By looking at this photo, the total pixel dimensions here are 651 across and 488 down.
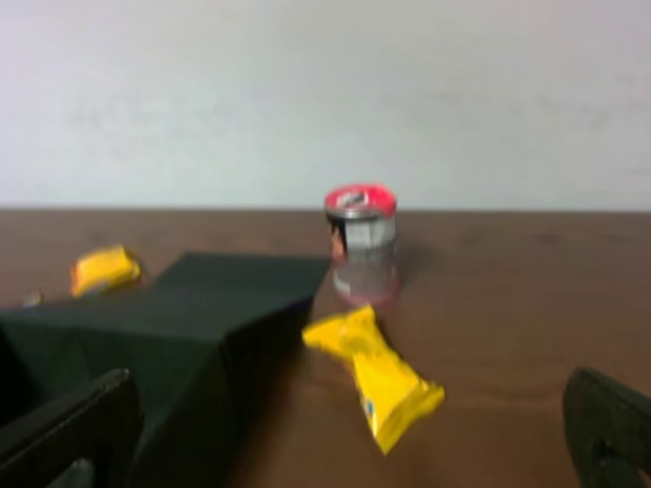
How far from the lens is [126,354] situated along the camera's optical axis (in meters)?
0.318

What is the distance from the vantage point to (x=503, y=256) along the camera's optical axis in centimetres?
48.2

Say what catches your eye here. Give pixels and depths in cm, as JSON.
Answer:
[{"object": "white wall", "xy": [349, 95], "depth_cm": 59.5}, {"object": "dark teal container", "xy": [172, 339], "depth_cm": 29.7}, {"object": "wooden worktop", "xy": [566, 298], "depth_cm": 40.3}, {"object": "yellow packet", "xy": [376, 373], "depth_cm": 30.8}, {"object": "red-topped chip can", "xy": [361, 224], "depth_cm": 39.5}]

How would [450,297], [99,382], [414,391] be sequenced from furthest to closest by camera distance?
1. [450,297]
2. [414,391]
3. [99,382]

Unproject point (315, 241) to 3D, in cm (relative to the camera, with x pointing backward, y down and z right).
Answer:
(-56.8, -0.3, -1.2)

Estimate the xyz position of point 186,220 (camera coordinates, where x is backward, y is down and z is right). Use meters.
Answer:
(-0.677, -0.036, -0.210)

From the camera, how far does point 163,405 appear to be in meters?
0.332

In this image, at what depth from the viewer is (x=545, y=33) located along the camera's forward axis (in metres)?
0.496

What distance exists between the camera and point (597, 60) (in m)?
0.492

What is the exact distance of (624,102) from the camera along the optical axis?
1.650 ft

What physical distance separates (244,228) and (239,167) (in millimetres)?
120

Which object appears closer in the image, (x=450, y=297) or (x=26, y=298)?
(x=450, y=297)

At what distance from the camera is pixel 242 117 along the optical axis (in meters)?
0.656

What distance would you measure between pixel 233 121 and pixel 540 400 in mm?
546

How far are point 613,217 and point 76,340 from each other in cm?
59.1

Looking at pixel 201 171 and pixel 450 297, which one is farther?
pixel 201 171

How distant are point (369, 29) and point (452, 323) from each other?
0.383 m

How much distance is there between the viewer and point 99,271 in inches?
20.13
